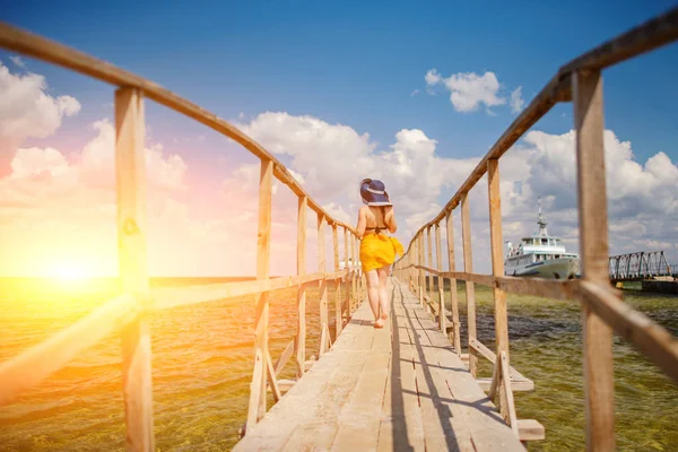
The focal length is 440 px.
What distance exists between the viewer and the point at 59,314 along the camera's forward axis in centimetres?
2492

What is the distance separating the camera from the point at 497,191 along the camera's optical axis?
2.97 m

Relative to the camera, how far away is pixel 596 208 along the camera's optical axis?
4.55 feet

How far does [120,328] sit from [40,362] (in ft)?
1.32

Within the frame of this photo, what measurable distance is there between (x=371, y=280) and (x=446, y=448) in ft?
11.8

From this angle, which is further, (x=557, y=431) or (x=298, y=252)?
(x=557, y=431)

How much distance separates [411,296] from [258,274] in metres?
10.8

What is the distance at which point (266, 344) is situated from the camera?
108 inches

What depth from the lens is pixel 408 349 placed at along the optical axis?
489cm

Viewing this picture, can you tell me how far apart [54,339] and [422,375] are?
10.2ft

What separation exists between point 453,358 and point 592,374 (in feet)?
10.3

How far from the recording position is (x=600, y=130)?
4.47 feet

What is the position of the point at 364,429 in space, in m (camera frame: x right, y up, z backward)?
(0.14, -1.15, -2.46)

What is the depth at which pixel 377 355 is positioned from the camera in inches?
180

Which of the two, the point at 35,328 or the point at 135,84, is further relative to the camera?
the point at 35,328

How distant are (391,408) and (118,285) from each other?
6.52ft

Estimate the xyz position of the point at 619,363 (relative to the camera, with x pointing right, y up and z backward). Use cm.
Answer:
(546, -267, -850)

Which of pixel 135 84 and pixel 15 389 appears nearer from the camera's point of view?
pixel 15 389

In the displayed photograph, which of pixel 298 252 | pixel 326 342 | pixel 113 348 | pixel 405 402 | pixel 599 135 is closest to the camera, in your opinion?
pixel 599 135

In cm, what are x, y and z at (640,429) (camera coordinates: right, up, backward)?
(353, -239, -512)

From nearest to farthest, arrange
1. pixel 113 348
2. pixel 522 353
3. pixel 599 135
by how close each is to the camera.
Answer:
pixel 599 135 → pixel 522 353 → pixel 113 348

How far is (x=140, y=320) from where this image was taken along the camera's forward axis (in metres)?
1.52

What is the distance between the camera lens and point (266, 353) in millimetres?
2777
